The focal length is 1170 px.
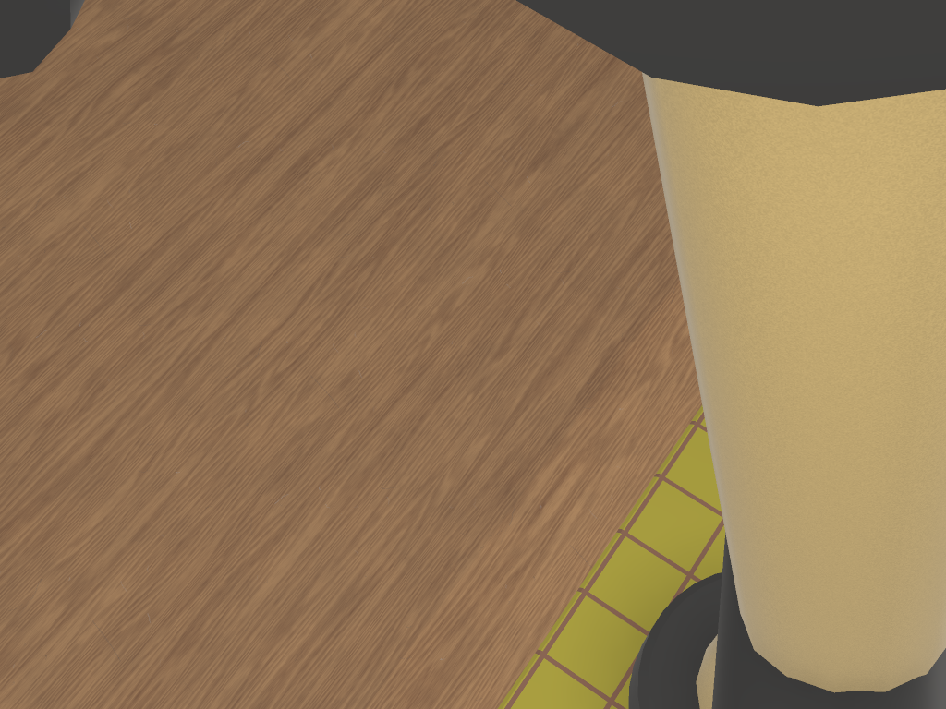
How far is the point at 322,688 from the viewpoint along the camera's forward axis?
1258 mm

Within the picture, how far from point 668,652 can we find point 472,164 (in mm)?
1152

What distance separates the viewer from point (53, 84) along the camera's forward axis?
65.55 inches

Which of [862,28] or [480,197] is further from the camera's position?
[480,197]

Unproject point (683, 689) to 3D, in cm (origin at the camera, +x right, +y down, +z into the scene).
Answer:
(9.7, 15.5, 54.3)

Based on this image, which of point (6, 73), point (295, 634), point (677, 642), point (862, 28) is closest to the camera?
point (862, 28)

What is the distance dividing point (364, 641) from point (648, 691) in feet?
2.579

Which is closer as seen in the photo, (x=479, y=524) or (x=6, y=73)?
(x=6, y=73)

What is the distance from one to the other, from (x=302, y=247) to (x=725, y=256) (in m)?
1.357

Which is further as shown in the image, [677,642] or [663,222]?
[663,222]

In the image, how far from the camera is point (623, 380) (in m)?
1.466

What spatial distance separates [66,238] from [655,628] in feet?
3.894

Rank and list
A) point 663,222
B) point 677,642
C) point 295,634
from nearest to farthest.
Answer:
point 677,642, point 295,634, point 663,222

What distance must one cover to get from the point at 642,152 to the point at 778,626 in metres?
1.337

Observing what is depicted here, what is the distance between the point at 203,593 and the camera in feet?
4.279

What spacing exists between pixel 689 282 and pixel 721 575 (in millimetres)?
356

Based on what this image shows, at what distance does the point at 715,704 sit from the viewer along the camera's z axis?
0.441 metres

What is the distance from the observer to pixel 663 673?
0.547 metres

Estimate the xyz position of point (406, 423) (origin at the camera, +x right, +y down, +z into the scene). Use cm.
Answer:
(-8.0, 8.3, 142.2)

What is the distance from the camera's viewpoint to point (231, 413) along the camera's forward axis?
1418 millimetres

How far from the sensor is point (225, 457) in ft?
4.554

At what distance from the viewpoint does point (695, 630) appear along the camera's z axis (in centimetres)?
55.7

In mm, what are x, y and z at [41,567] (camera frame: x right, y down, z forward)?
(-482, 238, 1310)
